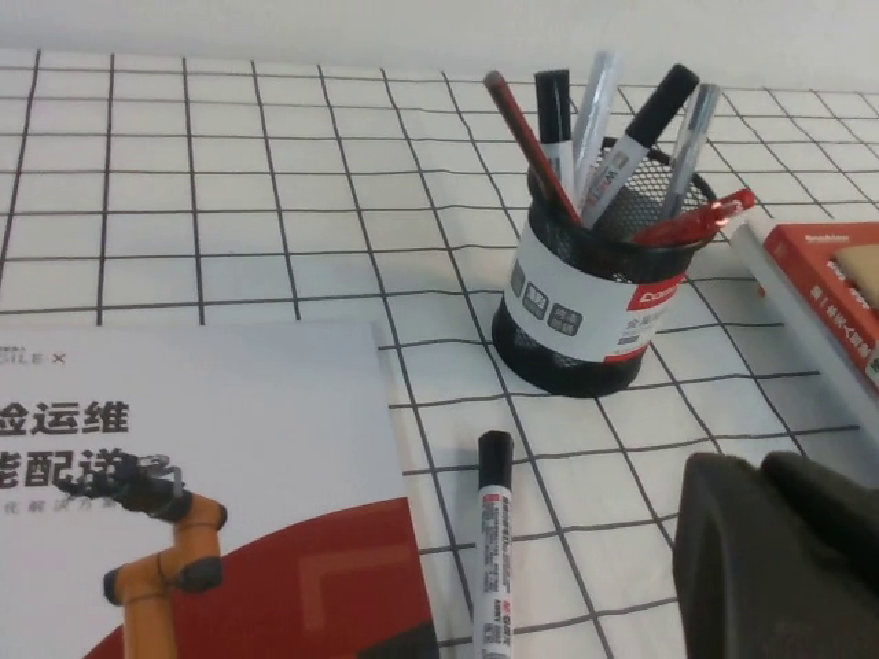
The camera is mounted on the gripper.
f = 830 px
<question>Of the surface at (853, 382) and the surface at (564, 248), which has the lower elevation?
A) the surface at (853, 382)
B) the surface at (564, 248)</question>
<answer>A)</answer>
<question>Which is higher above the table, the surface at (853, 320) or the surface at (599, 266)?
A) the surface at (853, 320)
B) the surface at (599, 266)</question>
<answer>B)</answer>
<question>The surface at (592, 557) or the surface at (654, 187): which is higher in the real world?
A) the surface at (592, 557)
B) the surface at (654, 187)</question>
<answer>B)</answer>
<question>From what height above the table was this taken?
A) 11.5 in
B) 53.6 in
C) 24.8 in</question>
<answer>A)</answer>
